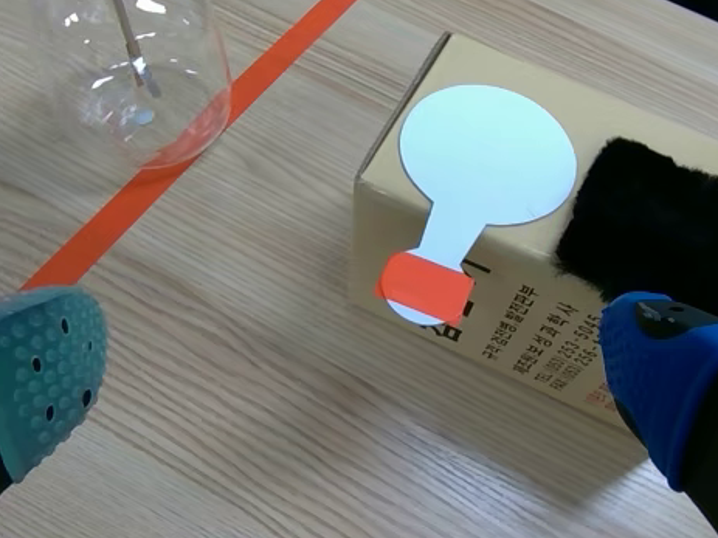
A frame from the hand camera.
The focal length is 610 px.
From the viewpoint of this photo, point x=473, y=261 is 230 millimeters away.
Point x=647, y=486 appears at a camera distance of 268 millimeters.
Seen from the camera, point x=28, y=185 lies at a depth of 352 millimeters.
